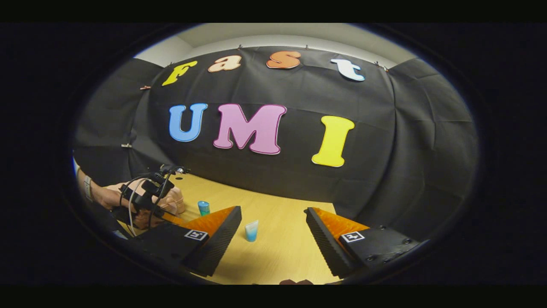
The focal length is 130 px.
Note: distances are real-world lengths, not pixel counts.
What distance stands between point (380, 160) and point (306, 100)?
0.551 metres

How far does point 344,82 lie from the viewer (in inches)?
18.54

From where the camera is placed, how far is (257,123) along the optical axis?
0.617 meters

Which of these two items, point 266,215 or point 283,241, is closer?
point 283,241

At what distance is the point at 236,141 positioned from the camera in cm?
66.1

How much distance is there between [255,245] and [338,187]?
0.524 m

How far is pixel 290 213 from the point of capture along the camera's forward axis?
0.558 metres

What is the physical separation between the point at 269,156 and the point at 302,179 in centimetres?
21.2

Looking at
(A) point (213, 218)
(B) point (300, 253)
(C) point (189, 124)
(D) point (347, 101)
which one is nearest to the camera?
(A) point (213, 218)

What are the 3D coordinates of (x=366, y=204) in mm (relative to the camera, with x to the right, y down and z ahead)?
(574, 280, 598)

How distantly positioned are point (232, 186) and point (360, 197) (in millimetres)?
798

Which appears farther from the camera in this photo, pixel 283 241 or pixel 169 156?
pixel 169 156

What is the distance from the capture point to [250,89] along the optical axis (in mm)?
579

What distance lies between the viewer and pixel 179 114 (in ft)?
2.134

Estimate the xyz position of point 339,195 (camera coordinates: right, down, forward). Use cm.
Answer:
(36.6, 19.8, 63.3)

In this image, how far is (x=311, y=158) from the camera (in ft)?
2.022

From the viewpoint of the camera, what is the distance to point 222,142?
26.61 inches

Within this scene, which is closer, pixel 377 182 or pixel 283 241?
pixel 283 241

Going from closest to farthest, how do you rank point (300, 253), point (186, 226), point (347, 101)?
1. point (186, 226)
2. point (300, 253)
3. point (347, 101)

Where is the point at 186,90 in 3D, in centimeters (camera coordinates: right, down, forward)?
(-67.1, -64.3, 62.8)

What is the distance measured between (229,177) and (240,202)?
0.201m

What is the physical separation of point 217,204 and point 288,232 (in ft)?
1.191

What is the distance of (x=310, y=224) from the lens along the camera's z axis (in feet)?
0.413
